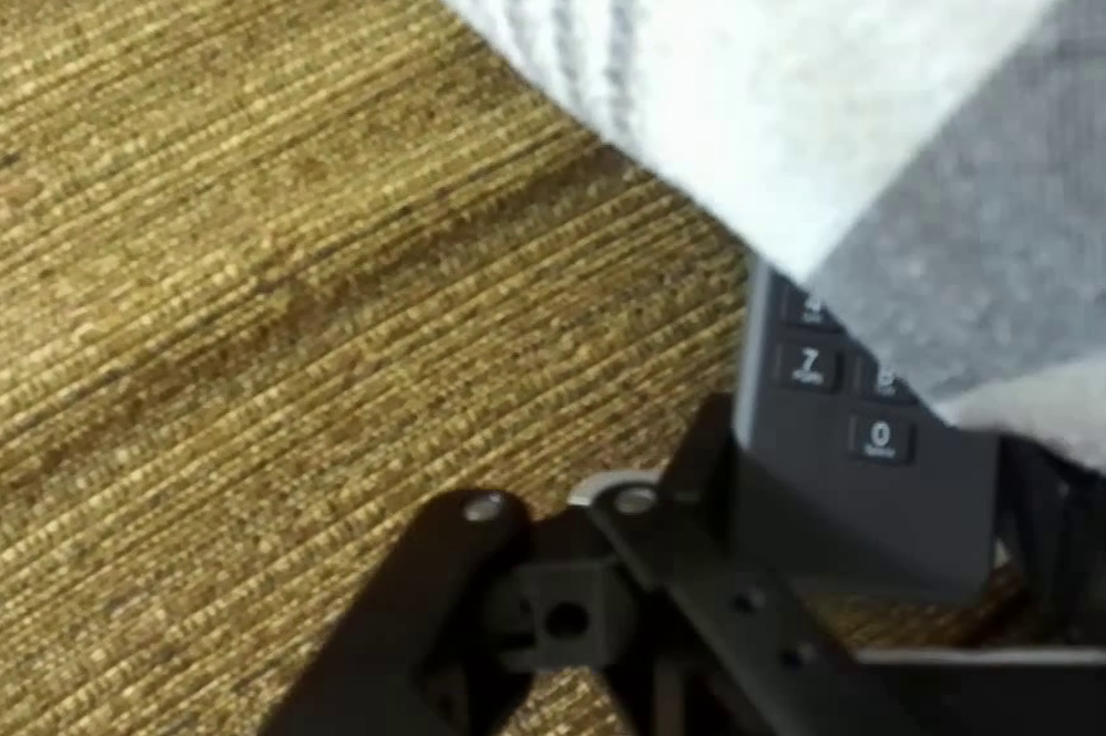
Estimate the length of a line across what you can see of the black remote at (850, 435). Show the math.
Actual size ≈ 4.1 cm
Edge pixels: (732, 420), (997, 454)
Apparent size = √((997 − 732)² + (454 − 420)²) = 267 px
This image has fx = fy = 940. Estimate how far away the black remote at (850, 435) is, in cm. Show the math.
Distance = focal length × actual size ÷ apparent size = 940 × 4.1 ÷ 267 = 14.4 cm
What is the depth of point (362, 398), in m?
0.155
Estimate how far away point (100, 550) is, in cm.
14.7
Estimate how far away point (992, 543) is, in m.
0.145
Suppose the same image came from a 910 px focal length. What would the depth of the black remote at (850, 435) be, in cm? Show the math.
Distance = focal length × actual size ÷ apparent size = 910 × 4.1 ÷ 267 = 14.0 cm
